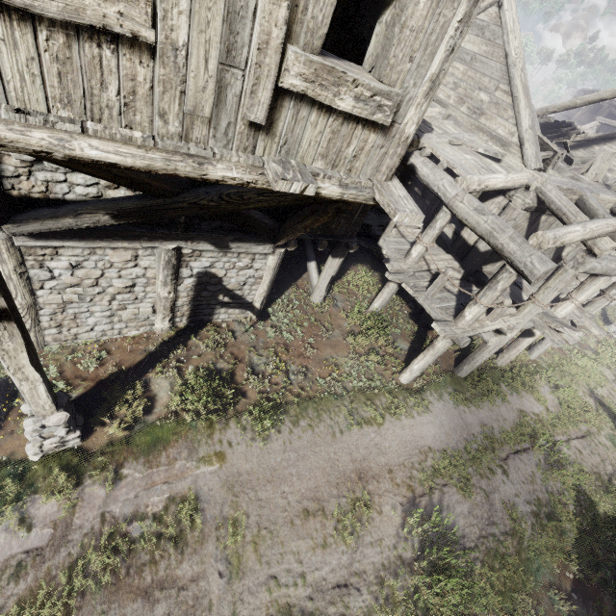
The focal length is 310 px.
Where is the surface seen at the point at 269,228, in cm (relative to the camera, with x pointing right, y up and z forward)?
(-79, 162, 627)

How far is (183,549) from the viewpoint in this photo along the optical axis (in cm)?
533

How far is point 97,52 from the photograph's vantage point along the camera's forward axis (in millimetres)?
2238

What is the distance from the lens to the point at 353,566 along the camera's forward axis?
593 centimetres

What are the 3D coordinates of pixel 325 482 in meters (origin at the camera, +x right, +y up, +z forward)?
(0.39, -3.81, 6.72)

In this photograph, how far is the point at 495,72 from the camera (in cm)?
917

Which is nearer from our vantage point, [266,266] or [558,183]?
[266,266]

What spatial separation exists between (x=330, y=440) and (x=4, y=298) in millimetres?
6453

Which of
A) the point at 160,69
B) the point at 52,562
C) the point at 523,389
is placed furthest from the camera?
the point at 523,389

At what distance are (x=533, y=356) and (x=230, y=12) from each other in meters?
14.8

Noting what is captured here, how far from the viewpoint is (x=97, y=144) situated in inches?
102

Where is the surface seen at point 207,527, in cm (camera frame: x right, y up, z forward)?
(-183, -400, 560)

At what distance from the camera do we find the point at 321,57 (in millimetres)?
2814

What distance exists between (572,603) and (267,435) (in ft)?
26.1

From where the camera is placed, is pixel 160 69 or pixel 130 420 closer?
pixel 160 69

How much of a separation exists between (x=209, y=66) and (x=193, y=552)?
273 inches

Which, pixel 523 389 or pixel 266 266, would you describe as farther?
pixel 523 389

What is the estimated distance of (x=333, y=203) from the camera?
4816mm

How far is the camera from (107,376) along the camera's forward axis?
273 inches

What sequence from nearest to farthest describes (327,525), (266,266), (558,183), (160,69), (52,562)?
(160,69) → (52,562) → (327,525) → (266,266) → (558,183)

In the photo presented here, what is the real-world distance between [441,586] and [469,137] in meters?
11.5

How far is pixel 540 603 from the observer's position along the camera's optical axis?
6719mm

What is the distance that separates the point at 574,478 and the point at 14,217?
47.5 feet
